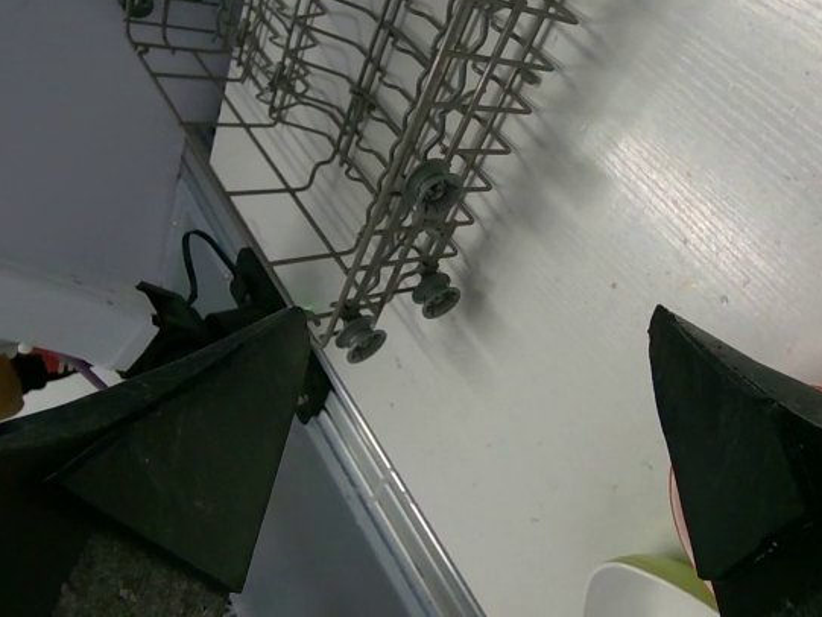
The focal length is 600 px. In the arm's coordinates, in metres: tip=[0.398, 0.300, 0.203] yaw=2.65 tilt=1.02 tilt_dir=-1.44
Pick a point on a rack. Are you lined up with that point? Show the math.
Rack: at (365, 25)
Going straight down, the gripper lands at: (758, 257)
Error right in the picture ≈ -0.305 m
Error up in the picture ≈ 0.159 m
Picture right, in the arm's axes = (cos(yaw), sin(yaw)) = (cos(2.65), sin(2.65)) = (-0.882, 0.472)
Picture up, in the arm's axes = (-sin(yaw), cos(yaw)) = (-0.472, -0.882)
Move = error right · picture right + error up · picture up = -0.305 · (-0.882, 0.472) + 0.159 · (-0.472, -0.882) = (0.194, -0.284) m
Goal = tip + move = (0.398, 0.300) + (0.194, -0.284) = (0.592, 0.016) m
Distance to move = √(0.194² + (-0.284)²) = 0.344 m
Lined up (within 0.02 m)? 0.344 ≥ 0.02, so no
